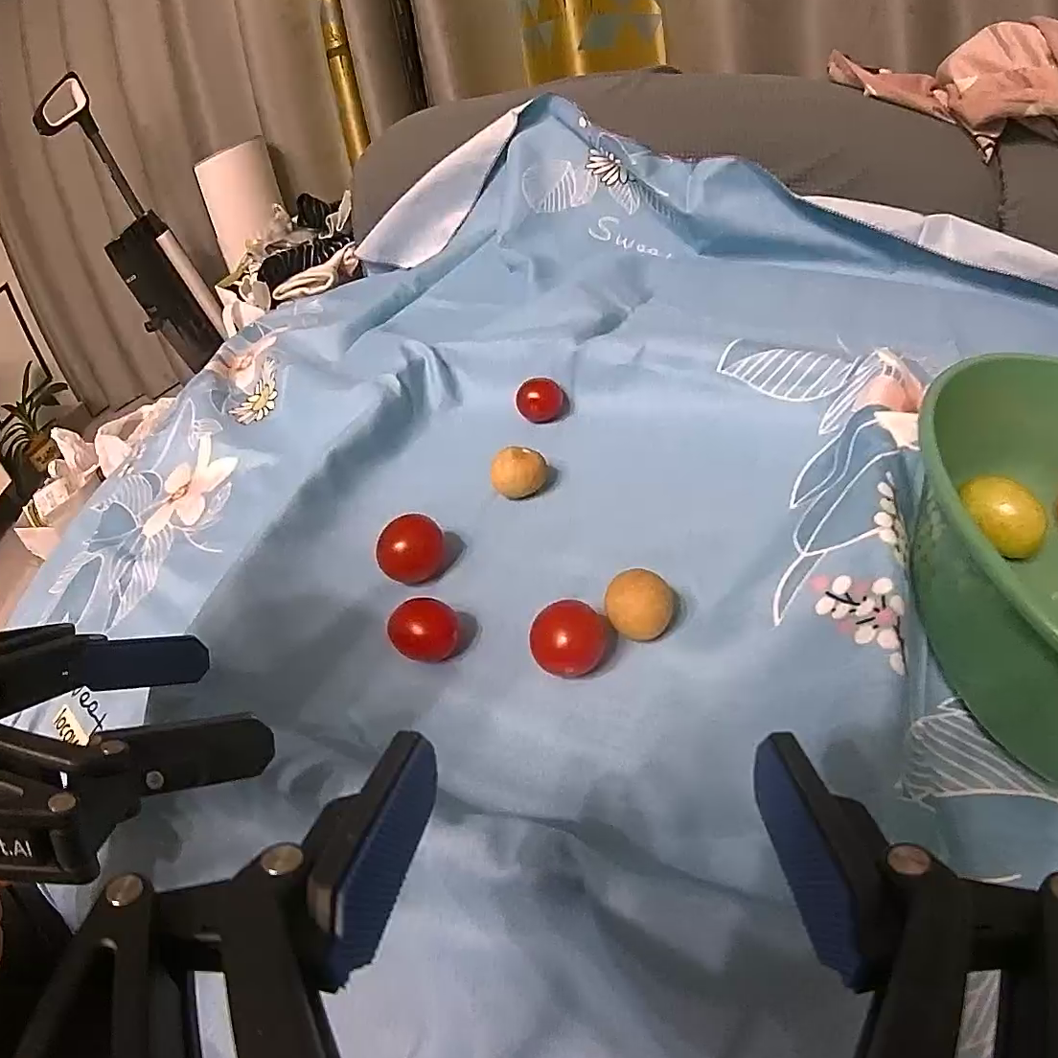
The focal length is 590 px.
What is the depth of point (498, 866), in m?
0.141
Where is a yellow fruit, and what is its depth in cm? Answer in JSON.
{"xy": [516, 474], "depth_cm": 27.7}
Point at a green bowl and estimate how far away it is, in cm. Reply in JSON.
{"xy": [1043, 643], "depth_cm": 12.1}
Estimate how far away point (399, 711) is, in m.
0.216
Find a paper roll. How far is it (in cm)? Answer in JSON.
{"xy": [240, 189], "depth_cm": 80.2}
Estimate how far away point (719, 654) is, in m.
0.212
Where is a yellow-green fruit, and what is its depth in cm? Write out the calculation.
Location: (638, 600)
Opposite edges: (607, 588), (671, 620)
Span in the image = sqrt((671 - 607)^2 + (620 - 588)^2) = 72 px
Real span: about 2.6 cm
Depth = focal length * real span / span in the image = 590 * 2.6 / 72 = 21.3 cm
